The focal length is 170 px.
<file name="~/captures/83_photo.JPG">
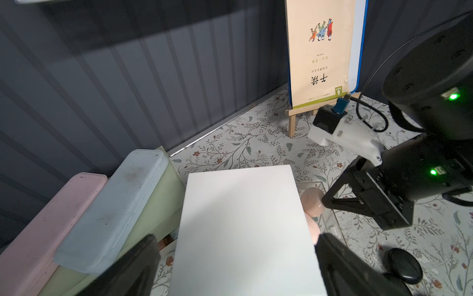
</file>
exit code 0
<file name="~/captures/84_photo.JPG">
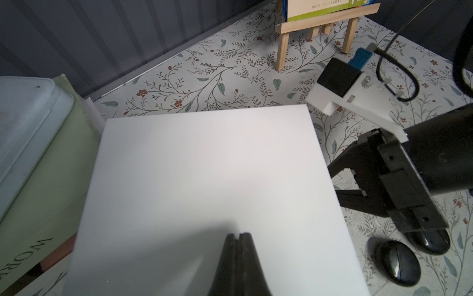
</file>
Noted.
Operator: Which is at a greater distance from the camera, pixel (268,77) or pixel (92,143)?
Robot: pixel (268,77)
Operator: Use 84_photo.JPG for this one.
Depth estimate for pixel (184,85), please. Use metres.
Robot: 0.335
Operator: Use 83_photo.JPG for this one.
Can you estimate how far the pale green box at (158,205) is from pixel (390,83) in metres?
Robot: 0.344
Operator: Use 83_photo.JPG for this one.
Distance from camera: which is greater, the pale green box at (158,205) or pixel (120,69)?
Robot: pixel (120,69)
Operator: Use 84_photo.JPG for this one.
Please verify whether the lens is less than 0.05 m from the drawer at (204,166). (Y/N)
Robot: N
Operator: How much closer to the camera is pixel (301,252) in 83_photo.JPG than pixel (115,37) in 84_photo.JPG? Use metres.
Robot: 0.124
